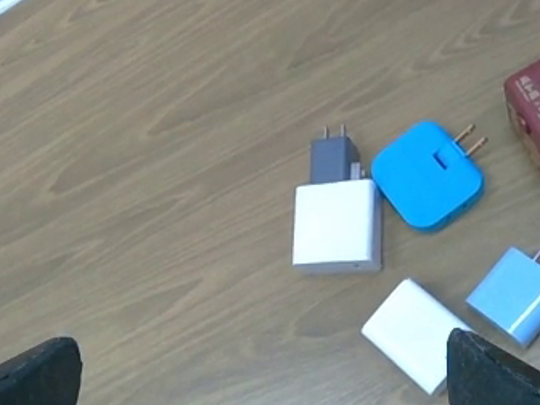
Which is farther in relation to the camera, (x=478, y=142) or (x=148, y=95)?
(x=148, y=95)

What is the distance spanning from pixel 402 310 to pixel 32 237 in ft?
1.132

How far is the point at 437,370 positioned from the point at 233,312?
0.158 meters

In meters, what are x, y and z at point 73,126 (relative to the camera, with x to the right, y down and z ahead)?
(-0.179, -0.068, 0.589)

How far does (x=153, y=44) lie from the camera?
1.908ft

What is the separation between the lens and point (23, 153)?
1.984 feet

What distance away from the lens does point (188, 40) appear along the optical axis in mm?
564

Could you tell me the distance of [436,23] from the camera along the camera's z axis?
0.469 meters

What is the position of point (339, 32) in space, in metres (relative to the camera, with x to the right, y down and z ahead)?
(0.054, -0.129, 0.501)

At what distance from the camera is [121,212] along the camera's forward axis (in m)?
0.530

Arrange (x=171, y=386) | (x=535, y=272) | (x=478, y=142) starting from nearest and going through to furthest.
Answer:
1. (x=535, y=272)
2. (x=478, y=142)
3. (x=171, y=386)

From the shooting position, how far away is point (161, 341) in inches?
18.56

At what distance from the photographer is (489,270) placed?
0.392m

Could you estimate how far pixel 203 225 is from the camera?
492 mm

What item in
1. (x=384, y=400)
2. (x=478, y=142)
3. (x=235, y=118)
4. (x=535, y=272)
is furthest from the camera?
(x=235, y=118)

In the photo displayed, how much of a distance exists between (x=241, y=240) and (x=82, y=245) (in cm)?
15.1

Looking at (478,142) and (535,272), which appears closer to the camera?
(535,272)

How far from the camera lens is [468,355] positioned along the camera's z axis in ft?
0.423

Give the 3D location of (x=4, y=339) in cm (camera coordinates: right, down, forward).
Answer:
(-22.8, 11.8, 53.7)

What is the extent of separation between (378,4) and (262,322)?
0.837ft

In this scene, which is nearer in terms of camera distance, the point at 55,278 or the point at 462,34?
the point at 462,34

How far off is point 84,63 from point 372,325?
0.385 metres

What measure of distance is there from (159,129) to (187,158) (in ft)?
0.139
